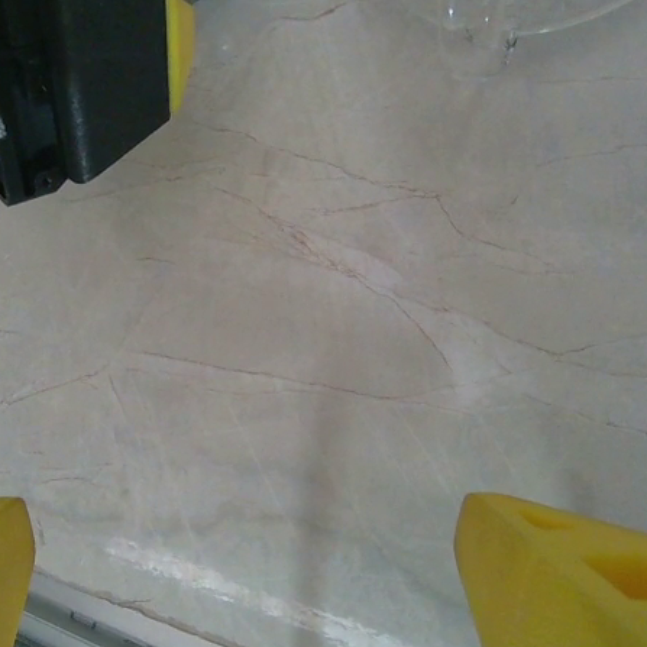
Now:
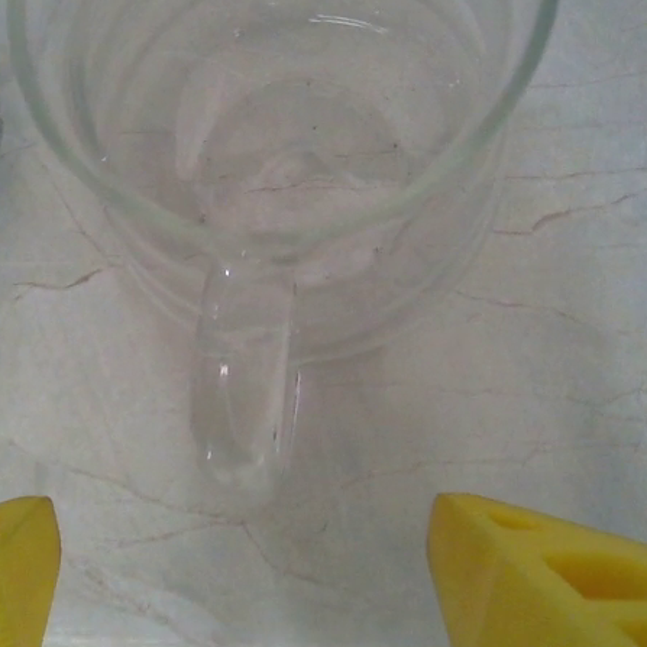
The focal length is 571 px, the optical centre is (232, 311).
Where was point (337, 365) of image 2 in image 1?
[549, 65]
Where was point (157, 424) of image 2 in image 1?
[373, 118]
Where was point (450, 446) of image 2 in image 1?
out of view
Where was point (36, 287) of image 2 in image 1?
[289, 19]
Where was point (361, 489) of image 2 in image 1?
[555, 169]
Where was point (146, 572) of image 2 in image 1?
[343, 234]
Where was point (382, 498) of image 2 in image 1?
[576, 176]
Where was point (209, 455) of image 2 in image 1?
[415, 141]
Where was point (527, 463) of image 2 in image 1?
out of view
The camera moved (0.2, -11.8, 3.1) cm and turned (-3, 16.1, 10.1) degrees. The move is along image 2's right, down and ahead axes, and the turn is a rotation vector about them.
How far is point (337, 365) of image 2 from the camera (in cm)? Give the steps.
In image 1: (549, 65)
Lens distortion: small
Corrected for the turn = (549, 65) rotated by (3, -16.1, -10.1) degrees = (324, 19)
Shift in y = 19 − 365 = -346 px
Pixels from centre = 19 − 311 = -292 px
Depth = (focal length × move down − pixels from centre × move ahead) / shift = (571 × (-11.8) − (-292) × 3.1) / (-346) = (-6737.8 − (-905.2)) / (-346) = -5832.6 / (-346) = 16.9 cm
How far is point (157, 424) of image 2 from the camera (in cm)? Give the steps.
In image 1: (373, 118)
Lens distortion: small
Corrected for the turn = (373, 118) rotated by (3, -16.1, -10.1) degrees = (173, 81)
Shift in y = 81 − 424 = -343 px
Pixels from centre = 81 − 311 = -230 px
Depth = (focal length × move down − pixels from centre × move ahead) / shift = (571 × (-11.8) − (-230) × 3.1) / (-343) = (-6737.8 − (-713)) / (-343) = -6024.8 / (-343) = 17.6 cm
